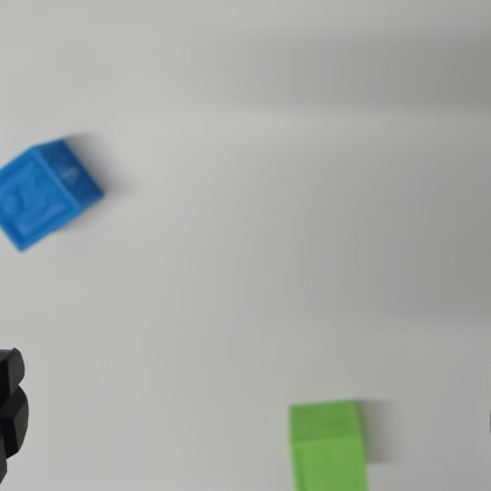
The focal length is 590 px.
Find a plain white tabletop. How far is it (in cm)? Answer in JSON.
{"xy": [357, 199], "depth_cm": 44.9}
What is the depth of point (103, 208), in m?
0.458
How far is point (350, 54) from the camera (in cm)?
42.9
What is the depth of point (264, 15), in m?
0.426
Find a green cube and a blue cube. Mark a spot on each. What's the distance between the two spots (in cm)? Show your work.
Green cube: pixel (329, 445), depth: about 43.8 cm
Blue cube: pixel (37, 193), depth: about 40.8 cm
Gap in the image plane: about 27.5 cm
Depth gap = 43.8 - 40.8 = 3.0 cm
Straight-line distance = sqrt(gap in the image plane^2 + depth gap^2) = sqrt(27.5^2 + 3.0^2) = 27.7 cm
